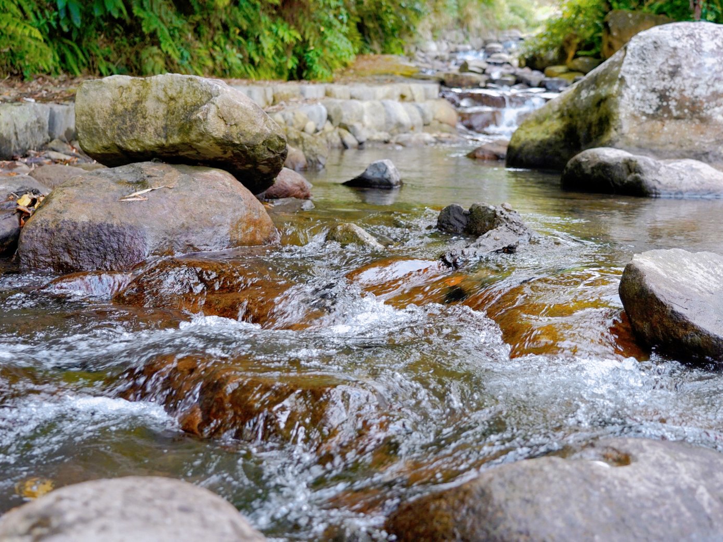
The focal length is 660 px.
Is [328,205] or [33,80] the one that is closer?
[328,205]

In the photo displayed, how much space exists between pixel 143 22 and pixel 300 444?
9775mm

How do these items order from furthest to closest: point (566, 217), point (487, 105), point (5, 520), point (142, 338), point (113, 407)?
point (487, 105)
point (566, 217)
point (142, 338)
point (113, 407)
point (5, 520)

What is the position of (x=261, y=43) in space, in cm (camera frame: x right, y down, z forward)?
(-201, -461, 1333)

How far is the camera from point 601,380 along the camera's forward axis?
2858 millimetres

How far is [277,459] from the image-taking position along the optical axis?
2291 mm

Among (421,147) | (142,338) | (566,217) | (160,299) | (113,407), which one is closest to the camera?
(113,407)

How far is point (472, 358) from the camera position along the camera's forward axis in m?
3.08

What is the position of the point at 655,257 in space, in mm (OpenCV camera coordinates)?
(1500, -70, 3304)

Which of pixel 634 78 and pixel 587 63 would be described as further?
pixel 587 63

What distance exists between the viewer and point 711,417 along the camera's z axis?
2.50 meters

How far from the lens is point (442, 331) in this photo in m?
3.41

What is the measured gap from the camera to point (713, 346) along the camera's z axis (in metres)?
2.94

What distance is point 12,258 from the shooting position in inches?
177

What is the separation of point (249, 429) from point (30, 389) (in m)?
0.99

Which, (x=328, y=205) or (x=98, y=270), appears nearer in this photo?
(x=98, y=270)

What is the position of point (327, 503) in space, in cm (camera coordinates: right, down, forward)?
(-11, 72, 204)

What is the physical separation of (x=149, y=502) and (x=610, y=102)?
8.63 meters

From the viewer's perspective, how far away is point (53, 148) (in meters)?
7.54

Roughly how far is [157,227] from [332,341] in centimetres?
186

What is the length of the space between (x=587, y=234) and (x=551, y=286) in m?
1.75

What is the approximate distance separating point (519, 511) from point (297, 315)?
2.20 meters

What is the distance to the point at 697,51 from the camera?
8652 millimetres
